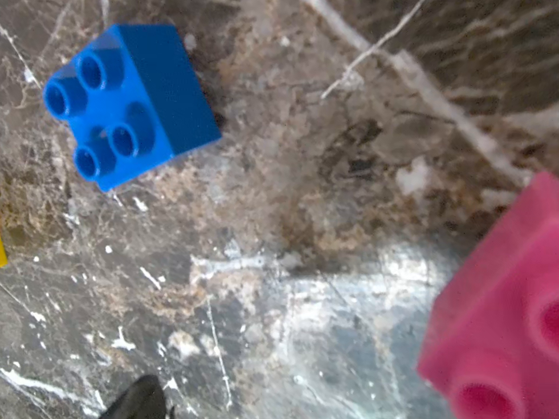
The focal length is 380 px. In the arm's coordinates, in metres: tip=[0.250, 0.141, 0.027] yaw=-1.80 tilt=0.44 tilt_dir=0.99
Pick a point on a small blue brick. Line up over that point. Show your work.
Small blue brick: pixel (124, 93)
Going straight down, the gripper lands at: (348, 340)
Error right in the picture ≈ -0.051 m
Error up in the picture ≈ 0.066 m
Picture right, in the arm's axes = (cos(yaw), sin(yaw)) = (cos(-1.80), sin(-1.80)) = (-0.227, -0.974)
Picture up, in the arm's axes = (-sin(yaw), cos(yaw)) = (0.974, -0.227)
Move = error right · picture right + error up · picture up = -0.051 · (-0.227, -0.974) + 0.066 · (0.974, -0.227) = (0.076, 0.035) m
Goal = tip + move = (0.250, 0.141) + (0.076, 0.035) = (0.326, 0.176) m
Length of the move = √(0.076² + 0.035²) = 0.084 m
Lined up before moving (within 0.02 m)? 0.084 ≥ 0.02, so no
